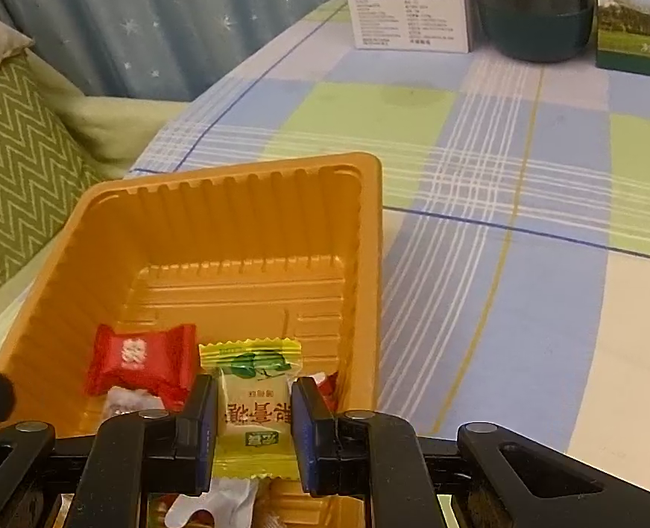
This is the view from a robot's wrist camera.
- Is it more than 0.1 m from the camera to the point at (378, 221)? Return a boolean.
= True
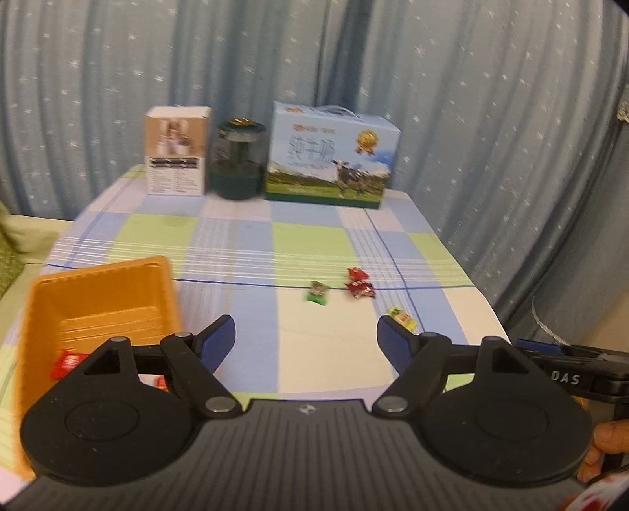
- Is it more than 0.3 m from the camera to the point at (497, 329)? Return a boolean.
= True
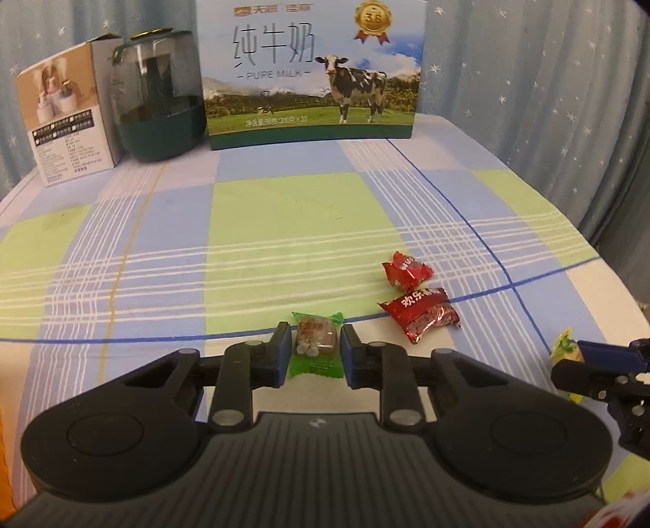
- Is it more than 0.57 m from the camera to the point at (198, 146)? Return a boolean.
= False
